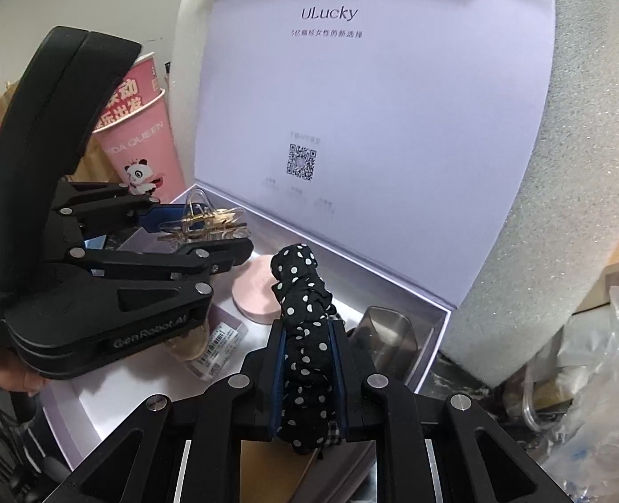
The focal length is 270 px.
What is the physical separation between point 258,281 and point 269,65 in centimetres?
14.6

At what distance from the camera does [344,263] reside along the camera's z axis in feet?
0.54

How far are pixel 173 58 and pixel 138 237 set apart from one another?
0.562 ft

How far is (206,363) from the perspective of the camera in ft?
0.53

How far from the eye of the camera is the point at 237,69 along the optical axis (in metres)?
0.15

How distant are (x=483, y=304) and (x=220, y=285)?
0.610ft

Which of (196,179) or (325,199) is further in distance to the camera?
(196,179)

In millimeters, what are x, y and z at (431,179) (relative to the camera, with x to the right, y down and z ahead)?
(57, -33, 115)

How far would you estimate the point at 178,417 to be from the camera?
61 millimetres

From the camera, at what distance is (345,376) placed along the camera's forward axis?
0.08 m

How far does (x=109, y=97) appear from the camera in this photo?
0.04m

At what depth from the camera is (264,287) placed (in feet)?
0.62

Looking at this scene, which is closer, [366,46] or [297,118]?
[366,46]

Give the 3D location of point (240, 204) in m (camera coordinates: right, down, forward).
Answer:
(-0.052, -0.035, 0.199)

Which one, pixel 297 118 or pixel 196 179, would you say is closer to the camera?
pixel 297 118

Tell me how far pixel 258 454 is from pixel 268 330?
101mm

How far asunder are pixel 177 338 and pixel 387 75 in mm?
192

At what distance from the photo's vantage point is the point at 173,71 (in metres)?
0.19

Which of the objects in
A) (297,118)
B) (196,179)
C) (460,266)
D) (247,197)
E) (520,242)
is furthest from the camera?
(196,179)

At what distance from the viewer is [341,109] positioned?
0.414 ft

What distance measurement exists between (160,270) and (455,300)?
5.68 inches

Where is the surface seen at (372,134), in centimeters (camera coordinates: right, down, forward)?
(3.1, -5.7, 12.3)

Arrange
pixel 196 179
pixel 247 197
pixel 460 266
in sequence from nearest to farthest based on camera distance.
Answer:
pixel 460 266 < pixel 247 197 < pixel 196 179
